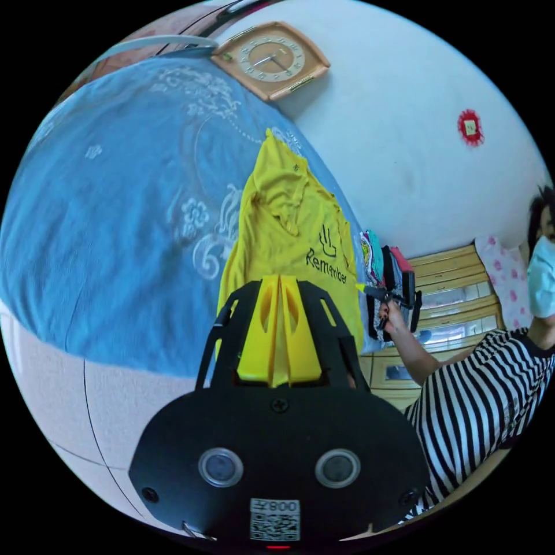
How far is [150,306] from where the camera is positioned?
18.5 centimetres

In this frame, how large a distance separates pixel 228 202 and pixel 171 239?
16.9 cm

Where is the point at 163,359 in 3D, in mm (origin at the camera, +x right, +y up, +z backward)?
(-175, -117, -190)

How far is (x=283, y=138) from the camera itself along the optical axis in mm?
667

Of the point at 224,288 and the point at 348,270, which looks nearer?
the point at 224,288

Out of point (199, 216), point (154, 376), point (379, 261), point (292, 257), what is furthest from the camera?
point (379, 261)

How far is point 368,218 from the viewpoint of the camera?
1778 mm

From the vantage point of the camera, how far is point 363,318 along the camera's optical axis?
116.6 centimetres

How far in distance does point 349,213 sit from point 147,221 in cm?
167.0

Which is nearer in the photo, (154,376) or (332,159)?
(154,376)

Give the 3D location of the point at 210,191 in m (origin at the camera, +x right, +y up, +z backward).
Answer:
(-0.153, 0.199, -0.303)

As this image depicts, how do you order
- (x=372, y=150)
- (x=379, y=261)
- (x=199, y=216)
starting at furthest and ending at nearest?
(x=379, y=261) > (x=372, y=150) > (x=199, y=216)

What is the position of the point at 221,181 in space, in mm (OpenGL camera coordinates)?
(-140, 242, -331)

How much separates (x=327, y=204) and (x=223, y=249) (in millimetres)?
816

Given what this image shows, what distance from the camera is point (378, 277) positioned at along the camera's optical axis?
66.12 inches

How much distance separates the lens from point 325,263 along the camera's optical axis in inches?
27.57

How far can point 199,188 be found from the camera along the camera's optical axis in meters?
0.282

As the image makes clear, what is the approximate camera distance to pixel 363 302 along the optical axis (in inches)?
48.51

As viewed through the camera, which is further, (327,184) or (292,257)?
(327,184)

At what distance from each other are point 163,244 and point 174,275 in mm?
53

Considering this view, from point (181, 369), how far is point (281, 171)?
62.2cm

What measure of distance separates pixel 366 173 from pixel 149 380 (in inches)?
74.25

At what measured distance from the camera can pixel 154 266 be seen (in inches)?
7.87
